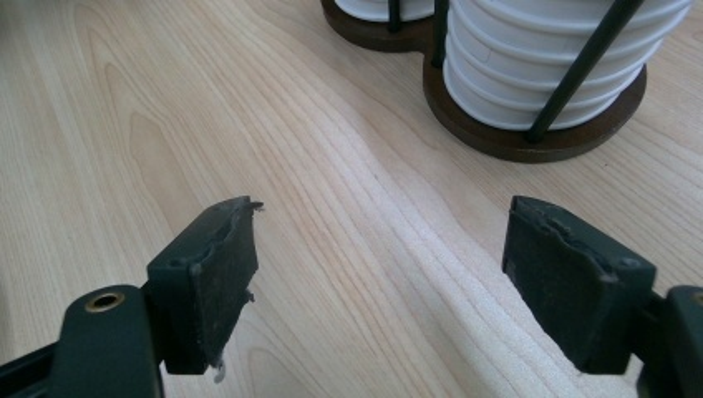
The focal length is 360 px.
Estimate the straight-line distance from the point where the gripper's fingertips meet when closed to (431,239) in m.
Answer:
0.064

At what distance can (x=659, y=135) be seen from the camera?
17.1 centimetres

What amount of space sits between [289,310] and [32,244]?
0.159 meters

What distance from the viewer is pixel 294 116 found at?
21.0cm

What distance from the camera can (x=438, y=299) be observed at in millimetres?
156

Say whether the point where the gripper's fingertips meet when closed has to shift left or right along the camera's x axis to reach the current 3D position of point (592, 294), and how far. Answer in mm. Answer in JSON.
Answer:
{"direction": "right", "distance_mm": 35}

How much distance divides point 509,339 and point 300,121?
0.151 m

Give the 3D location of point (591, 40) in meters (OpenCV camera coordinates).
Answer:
(0.075, -0.049, 0.111)

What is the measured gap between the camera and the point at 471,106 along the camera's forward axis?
171mm

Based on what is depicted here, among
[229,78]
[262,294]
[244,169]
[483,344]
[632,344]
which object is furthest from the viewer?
[229,78]

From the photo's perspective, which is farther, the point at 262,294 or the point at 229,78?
the point at 229,78

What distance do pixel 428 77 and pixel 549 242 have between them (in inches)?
5.43

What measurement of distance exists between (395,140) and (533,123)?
0.066 m

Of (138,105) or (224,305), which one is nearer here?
(224,305)

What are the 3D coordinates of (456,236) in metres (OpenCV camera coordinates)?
(0.049, 0.017, 0.166)

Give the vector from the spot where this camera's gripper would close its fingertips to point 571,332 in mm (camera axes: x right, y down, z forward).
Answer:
(36, 21, -40)

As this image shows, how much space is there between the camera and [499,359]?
0.143 meters

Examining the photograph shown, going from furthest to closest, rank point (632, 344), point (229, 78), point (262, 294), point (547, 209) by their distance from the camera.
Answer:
point (229, 78) → point (262, 294) → point (547, 209) → point (632, 344)

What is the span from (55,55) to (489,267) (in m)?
0.336

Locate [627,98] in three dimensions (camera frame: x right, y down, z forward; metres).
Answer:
(0.129, -0.047, 0.167)

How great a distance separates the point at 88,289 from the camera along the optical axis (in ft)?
0.607

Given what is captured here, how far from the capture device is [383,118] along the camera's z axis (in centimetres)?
20.0

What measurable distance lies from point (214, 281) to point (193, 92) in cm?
19.6

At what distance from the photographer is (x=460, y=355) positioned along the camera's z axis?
146mm

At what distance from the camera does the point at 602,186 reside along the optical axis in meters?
0.165

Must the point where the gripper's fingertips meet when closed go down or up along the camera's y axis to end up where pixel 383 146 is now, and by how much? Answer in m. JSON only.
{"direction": "up", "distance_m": 0.034}

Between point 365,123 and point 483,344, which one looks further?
point 365,123
